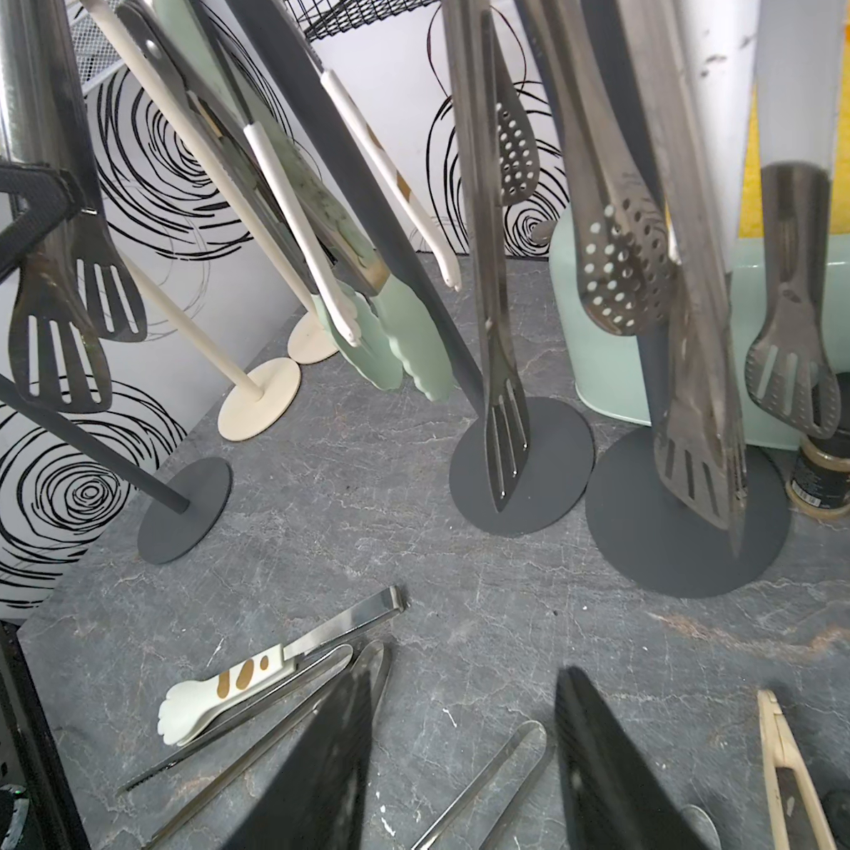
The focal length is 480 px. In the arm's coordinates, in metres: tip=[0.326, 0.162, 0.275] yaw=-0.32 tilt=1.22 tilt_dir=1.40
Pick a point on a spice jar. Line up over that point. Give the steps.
Spice jar: at (833, 464)
Where the gripper would land: (633, 815)
Gap right in the image ≈ 0.153 m
Gap up in the image ≈ 0.141 m
Image right, in the arm's axes = (cos(yaw), sin(yaw)) = (cos(-0.32), sin(-0.32)) = (0.949, -0.315)
Image up, in the arm's axes = (-sin(yaw), cos(yaw)) = (0.315, 0.949)
Move = gap right × image right + gap up × image up = 0.153 × (0.949, -0.315) + 0.141 × (0.315, 0.949) = (0.190, 0.086) m
New position = tip + move = (0.326, 0.162) + (0.190, 0.086) = (0.516, 0.248) m
Length of the move = √(0.190² + 0.086²) = 0.209 m
Lined up before moving (within 0.02 m)? 0.209 ≥ 0.02, so no
